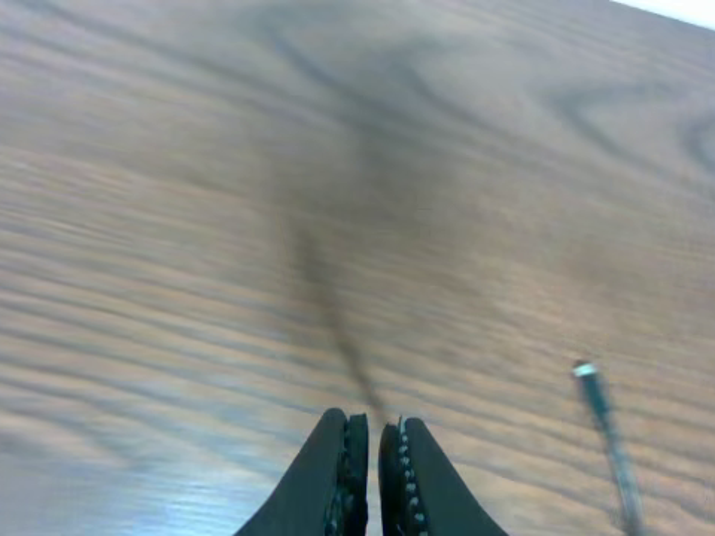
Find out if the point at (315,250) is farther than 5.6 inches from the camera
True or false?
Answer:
True
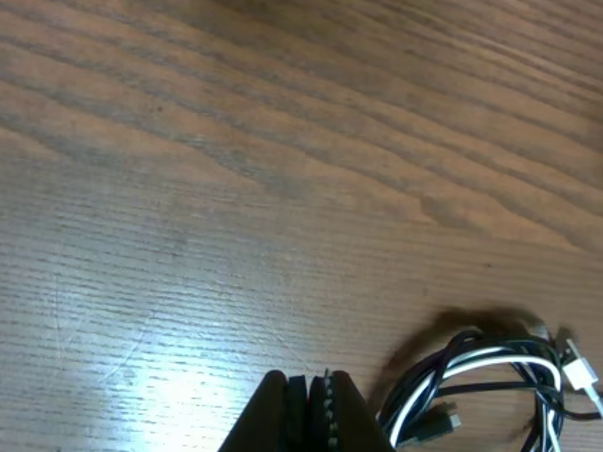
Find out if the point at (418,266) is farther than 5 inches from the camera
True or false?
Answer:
True
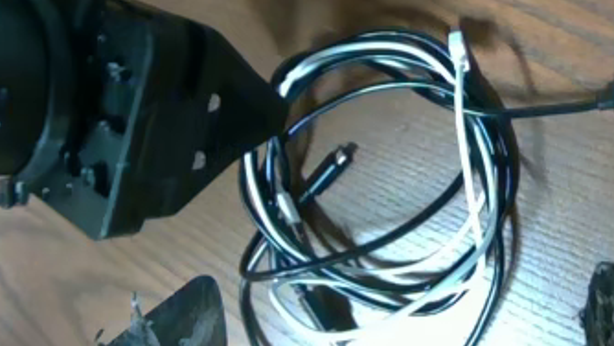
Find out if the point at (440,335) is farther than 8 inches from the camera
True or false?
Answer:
True
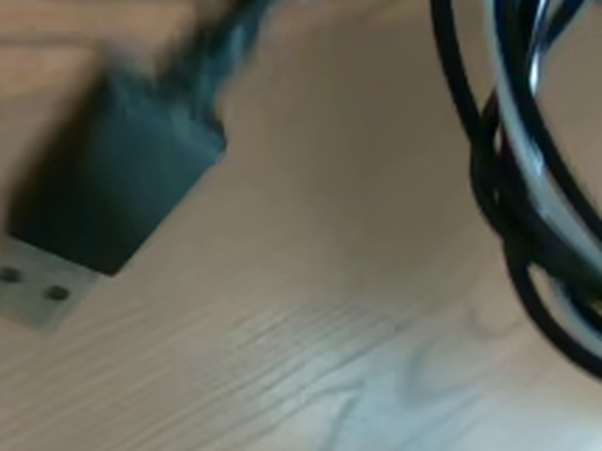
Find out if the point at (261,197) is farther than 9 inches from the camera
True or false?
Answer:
True
